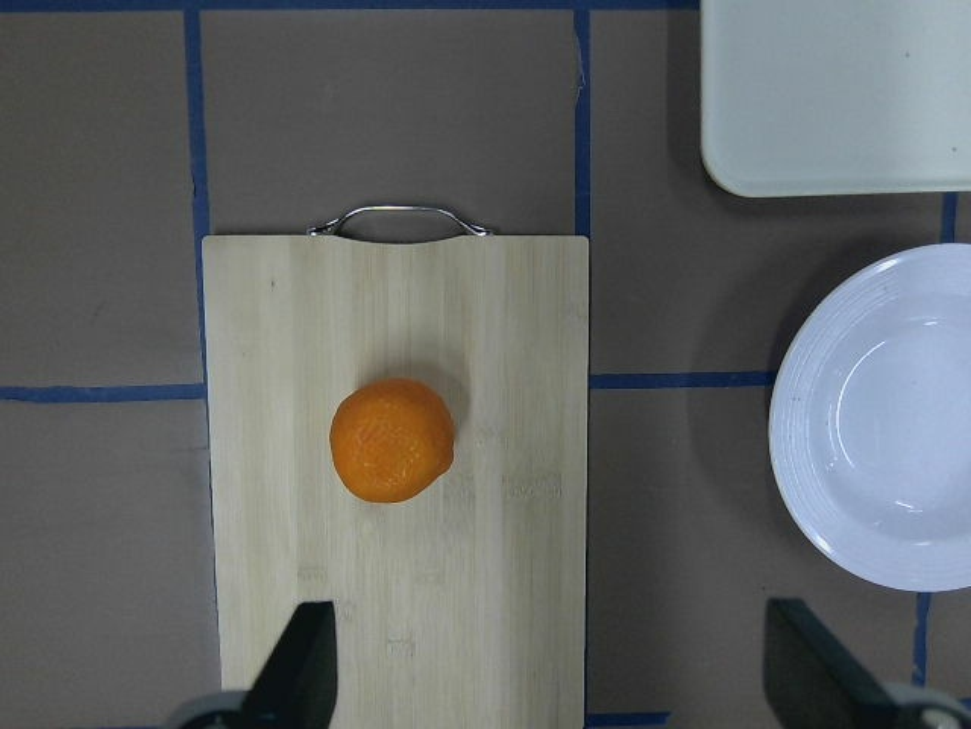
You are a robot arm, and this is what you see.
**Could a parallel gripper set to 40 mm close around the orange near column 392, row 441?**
No

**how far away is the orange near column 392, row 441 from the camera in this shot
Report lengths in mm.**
Roughly 389 mm

